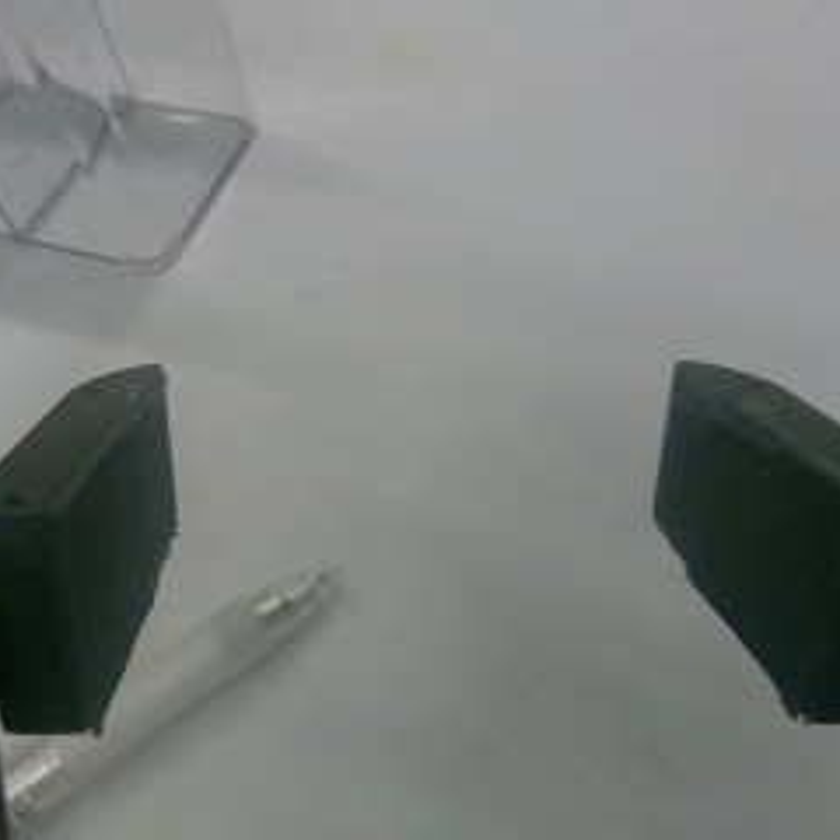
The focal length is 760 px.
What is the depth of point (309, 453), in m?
0.158
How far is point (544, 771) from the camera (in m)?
0.123
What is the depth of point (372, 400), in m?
0.164
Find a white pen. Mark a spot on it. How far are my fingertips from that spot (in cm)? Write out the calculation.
Where the fingertips would meet: pixel (423, 464), depth ~ 11.2 cm
White pen: pixel (225, 645), depth ~ 13.6 cm
Forward = object depth - fingertip depth = 13.6 - 11.2 = 2.4 cm
Right of the fingertips ~ -3.3 cm
Down from the fingertips ~ 3.4 cm
Total distance = sqrt(forward**2 + right**2 + down**2) = sqrt(2.4**2 + (-3.3)**2 + 3.4**2) = 5.3 cm
